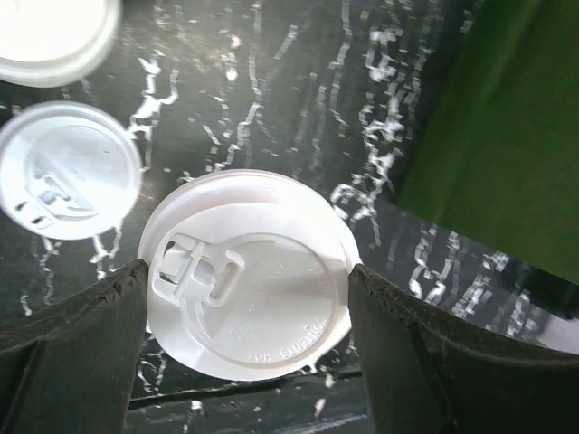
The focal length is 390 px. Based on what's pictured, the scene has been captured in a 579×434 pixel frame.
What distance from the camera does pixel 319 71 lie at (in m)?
0.312

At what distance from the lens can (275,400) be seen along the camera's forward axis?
42.6 centimetres

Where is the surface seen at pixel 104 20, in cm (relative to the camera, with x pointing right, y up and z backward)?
(-9.4, 10.0, -19.0)

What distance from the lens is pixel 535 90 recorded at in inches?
12.26

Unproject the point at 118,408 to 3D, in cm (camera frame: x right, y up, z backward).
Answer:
(-4.9, -5.5, -10.6)

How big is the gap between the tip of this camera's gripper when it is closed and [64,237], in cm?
15.4

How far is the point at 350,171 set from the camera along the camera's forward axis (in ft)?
1.193

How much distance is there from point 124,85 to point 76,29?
61mm

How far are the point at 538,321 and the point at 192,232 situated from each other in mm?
732

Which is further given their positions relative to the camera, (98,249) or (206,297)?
(98,249)

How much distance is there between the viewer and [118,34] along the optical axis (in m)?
0.231

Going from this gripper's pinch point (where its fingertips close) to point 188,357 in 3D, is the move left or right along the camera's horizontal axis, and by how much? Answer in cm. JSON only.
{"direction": "left", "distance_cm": 2.5}

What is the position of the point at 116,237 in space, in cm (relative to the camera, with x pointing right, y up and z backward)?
(-12.6, -1.5, -27.3)

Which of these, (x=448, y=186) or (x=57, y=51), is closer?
(x=57, y=51)

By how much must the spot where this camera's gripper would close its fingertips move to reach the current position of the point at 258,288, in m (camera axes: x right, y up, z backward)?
(0.004, -0.008, 0.003)

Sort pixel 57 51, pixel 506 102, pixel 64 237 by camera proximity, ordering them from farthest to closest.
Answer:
pixel 506 102 > pixel 64 237 > pixel 57 51

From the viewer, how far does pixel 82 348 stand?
3.26 inches

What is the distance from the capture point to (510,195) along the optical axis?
314 millimetres

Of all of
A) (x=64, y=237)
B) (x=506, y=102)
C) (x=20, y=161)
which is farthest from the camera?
(x=506, y=102)

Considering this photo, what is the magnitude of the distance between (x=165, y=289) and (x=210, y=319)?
0.021 meters

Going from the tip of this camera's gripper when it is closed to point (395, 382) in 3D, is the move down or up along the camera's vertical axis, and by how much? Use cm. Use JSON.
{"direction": "down", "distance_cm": 2.2}

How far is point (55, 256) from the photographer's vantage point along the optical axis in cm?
25.6

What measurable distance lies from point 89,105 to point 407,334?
232 mm

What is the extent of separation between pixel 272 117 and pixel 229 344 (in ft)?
0.652

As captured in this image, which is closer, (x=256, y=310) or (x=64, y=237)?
(x=256, y=310)

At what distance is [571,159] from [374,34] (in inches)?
6.72

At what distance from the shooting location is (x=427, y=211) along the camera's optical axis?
375 millimetres
